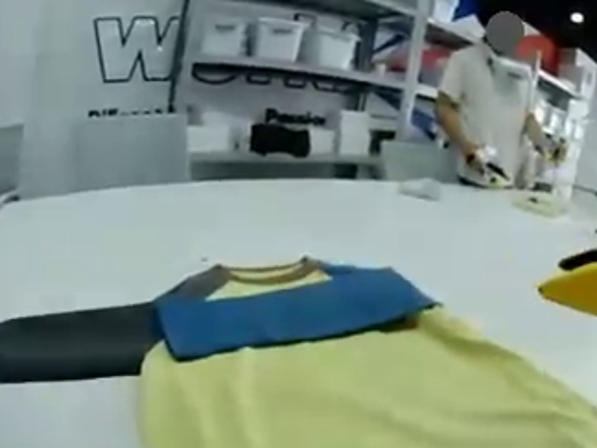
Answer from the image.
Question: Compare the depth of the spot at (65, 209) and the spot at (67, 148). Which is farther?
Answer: the spot at (67, 148)

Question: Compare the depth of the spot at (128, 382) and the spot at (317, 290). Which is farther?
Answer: the spot at (317, 290)

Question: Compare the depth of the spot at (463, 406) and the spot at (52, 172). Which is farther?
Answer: the spot at (52, 172)

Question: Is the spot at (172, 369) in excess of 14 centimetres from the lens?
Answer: yes

